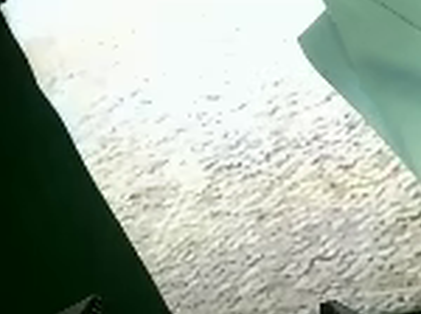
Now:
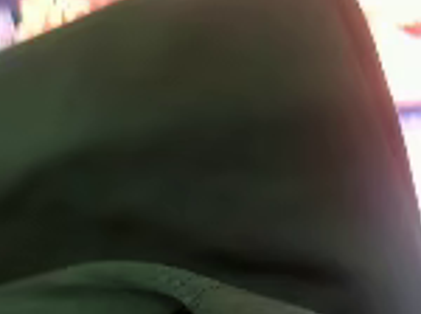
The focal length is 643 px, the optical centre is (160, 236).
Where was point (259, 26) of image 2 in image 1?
out of view
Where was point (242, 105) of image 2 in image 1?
out of view
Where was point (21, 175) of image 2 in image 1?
out of view
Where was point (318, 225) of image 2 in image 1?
out of view
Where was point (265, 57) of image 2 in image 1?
out of view
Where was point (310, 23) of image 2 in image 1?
out of view
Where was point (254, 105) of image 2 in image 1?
out of view
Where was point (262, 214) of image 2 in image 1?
out of view
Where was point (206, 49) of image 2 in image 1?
out of view
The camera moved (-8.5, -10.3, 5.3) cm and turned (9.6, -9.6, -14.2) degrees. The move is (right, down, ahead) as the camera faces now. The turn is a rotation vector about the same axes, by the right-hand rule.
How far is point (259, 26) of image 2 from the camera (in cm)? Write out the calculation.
Same point in image 1: out of view, so can't triangulate
Depth by eye ≈ 19.7 cm
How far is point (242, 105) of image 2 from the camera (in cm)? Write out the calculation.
Same point in image 1: out of view, so can't triangulate
Depth by eye ≈ 19.5 cm
